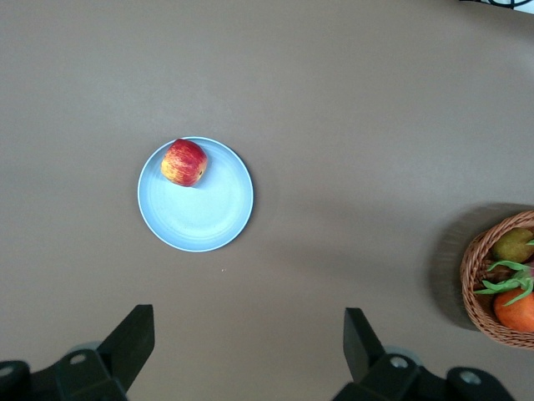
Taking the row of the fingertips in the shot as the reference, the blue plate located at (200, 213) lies above it.
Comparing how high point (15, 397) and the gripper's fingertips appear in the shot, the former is lower.
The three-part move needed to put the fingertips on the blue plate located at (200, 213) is 11.4 cm left, 0.9 cm up and 41.9 cm forward.
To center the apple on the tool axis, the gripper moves 12.2 cm left and 9.7 cm up.
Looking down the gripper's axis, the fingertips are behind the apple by 34.9 cm.
